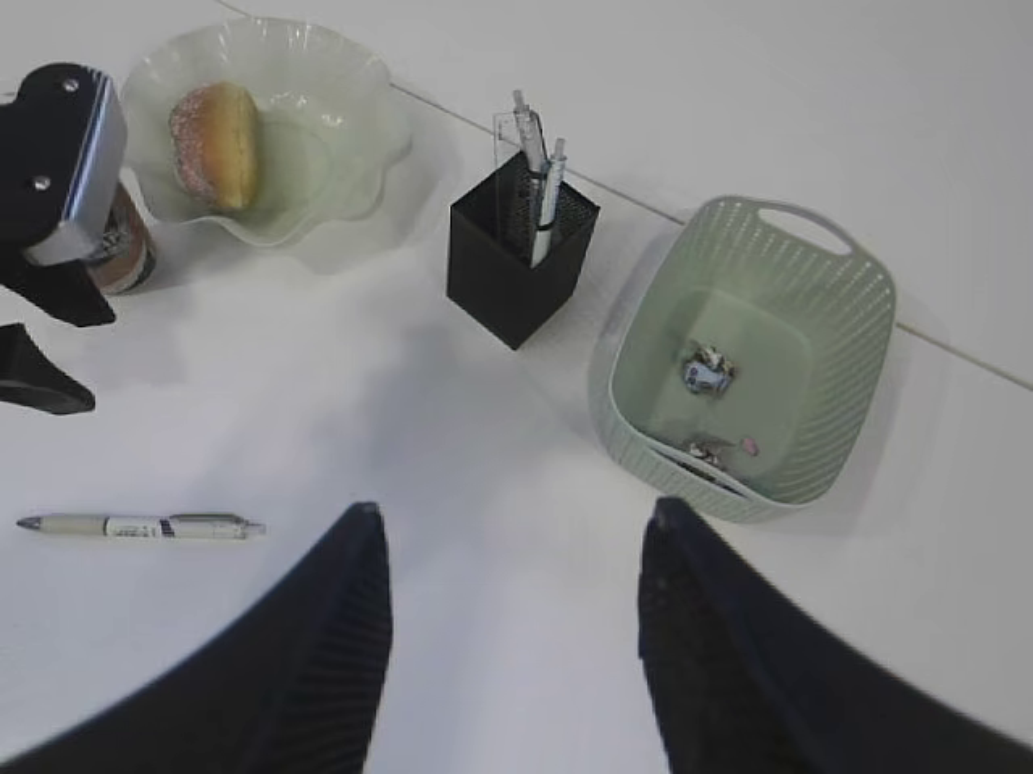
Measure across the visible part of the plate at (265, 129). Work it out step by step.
True size ≈ 20.3 cm
Edge pixels: (136, 174), (388, 84)
Apparent size = √((388 - 136)² + (174 - 84)²) = 268 px
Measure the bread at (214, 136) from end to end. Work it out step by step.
True size ≈ 10.1 cm
Edge pixels: (214, 84), (214, 212)
Apparent size = 212 - 84 = 128 px
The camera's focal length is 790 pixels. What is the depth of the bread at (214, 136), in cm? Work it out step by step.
Distance = focal length · true size / apparent size = 790 · 10.1 / 128 = 62.3 cm
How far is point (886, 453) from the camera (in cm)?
57.8
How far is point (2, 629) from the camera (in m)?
0.476
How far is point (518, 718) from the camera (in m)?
0.477
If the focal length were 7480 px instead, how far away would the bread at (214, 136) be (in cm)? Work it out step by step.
Distance = focal length · true size / apparent size = 7480 · 10.1 / 128 = 590.2 cm
